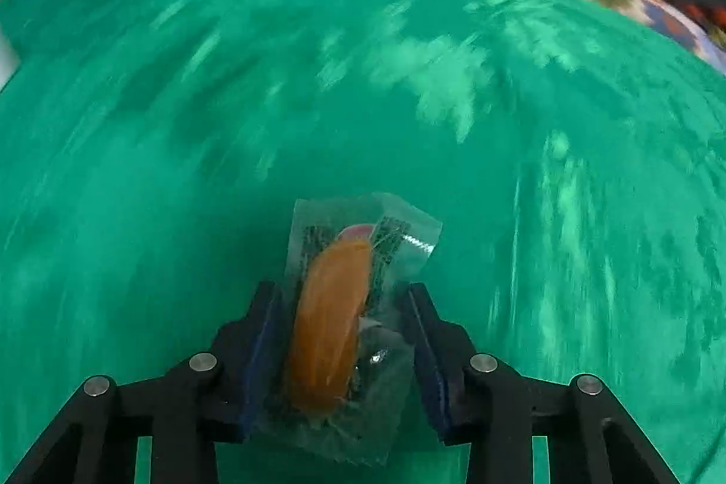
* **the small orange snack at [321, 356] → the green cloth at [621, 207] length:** 16 cm.
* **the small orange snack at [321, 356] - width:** 2 cm.
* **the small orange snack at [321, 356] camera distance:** 9 cm.
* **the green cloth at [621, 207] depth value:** 14 cm.
